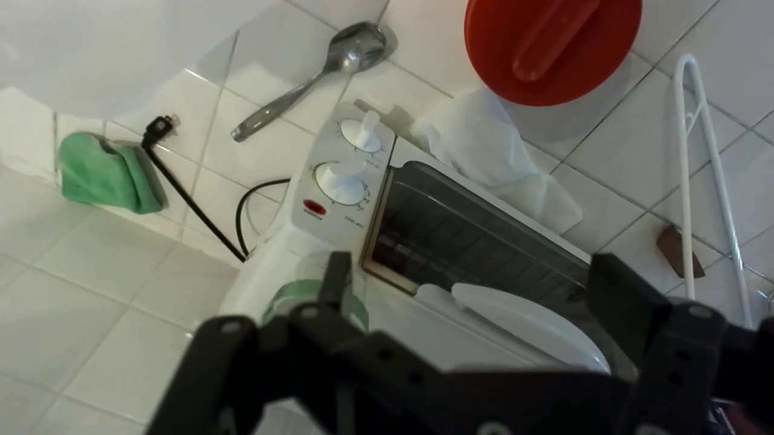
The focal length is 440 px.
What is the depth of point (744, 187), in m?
0.434
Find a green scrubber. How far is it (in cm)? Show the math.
Pixel: (103, 173)
Opposite edges: (60, 162), (148, 180)
Apparent span = sqrt((148 - 60)^2 + (180 - 162)^2) = 90 px
Actual span ≈ 11.3 cm
Depth = focal length * actual span / apparent span = 440 * 11.3 / 90 = 55.2 cm
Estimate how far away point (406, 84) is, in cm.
42.2
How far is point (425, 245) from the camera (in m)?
0.483
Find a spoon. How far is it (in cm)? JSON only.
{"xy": [358, 43], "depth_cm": 38.2}
